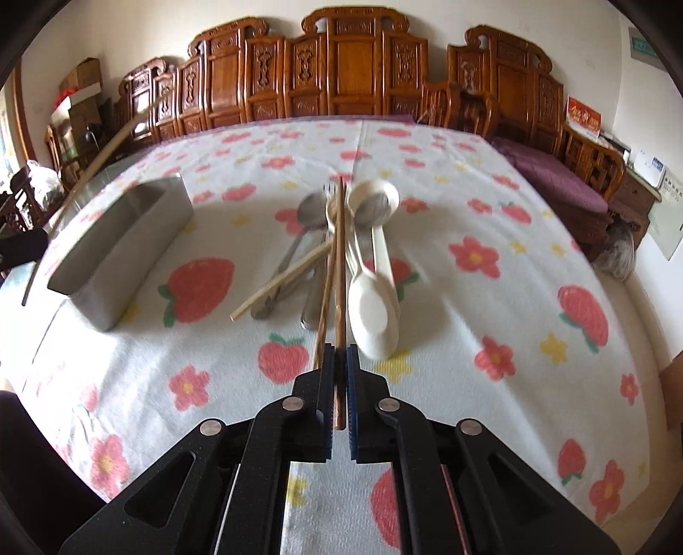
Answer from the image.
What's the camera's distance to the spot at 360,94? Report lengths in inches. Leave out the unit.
39.8

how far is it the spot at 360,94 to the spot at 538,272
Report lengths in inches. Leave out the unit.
47.8

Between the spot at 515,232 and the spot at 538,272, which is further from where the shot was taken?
spot at 515,232

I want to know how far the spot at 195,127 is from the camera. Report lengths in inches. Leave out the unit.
45.5

